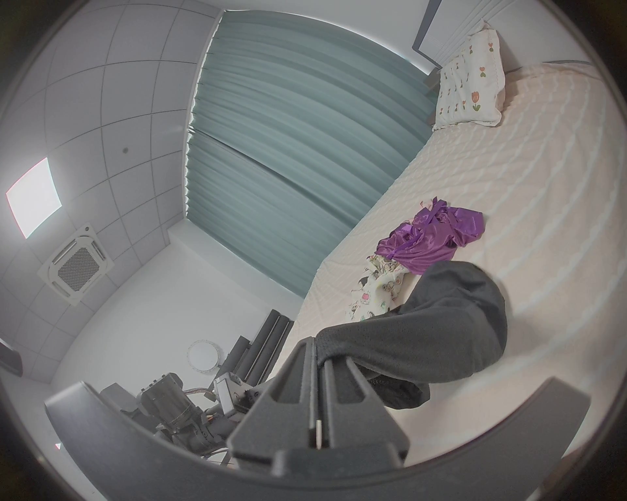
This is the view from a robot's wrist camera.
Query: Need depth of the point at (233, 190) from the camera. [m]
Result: roughly 2.1m
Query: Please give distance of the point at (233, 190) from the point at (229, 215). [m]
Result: roughly 0.4m
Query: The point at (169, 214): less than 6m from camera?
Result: yes
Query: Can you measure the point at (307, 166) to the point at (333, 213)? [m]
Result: roughly 0.6m
